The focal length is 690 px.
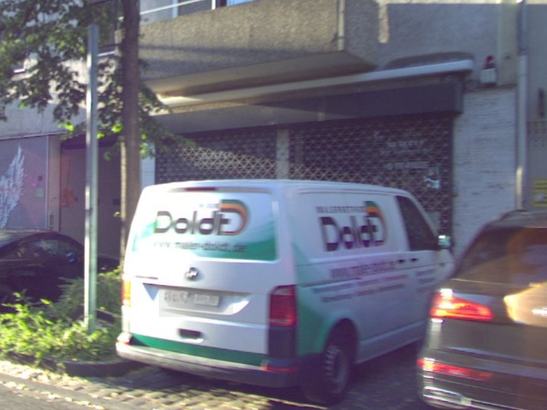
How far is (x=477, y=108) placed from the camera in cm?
1162

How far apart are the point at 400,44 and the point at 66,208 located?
9.01m

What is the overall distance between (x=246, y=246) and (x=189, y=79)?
8.05 metres

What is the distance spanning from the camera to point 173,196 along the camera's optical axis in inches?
242

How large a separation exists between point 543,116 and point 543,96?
0.29 metres

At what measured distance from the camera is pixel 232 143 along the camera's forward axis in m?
13.6

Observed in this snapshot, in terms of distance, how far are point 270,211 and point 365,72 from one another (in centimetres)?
720

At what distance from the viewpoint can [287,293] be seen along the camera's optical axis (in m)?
5.65

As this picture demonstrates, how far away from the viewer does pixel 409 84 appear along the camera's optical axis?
1210 cm

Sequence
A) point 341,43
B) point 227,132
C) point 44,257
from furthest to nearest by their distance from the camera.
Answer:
point 227,132
point 341,43
point 44,257

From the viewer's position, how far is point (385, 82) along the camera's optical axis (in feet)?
40.4

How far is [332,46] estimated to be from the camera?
36.6 ft

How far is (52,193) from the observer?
638 inches

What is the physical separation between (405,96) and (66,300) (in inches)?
250

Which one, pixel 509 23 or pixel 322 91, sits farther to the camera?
pixel 322 91

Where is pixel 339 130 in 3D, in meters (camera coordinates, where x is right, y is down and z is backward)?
(1.08, -1.26, -12.60)

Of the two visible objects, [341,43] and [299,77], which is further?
[299,77]

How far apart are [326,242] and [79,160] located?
12.7 m

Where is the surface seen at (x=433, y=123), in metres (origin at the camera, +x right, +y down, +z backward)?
(2.43, -1.27, -11.84)

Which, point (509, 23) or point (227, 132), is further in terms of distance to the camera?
point (227, 132)

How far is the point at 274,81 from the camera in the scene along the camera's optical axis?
43.6 ft

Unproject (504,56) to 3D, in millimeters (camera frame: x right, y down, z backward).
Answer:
(3338, -2168, -11446)

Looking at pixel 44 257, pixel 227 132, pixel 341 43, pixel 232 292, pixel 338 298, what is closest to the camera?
pixel 232 292
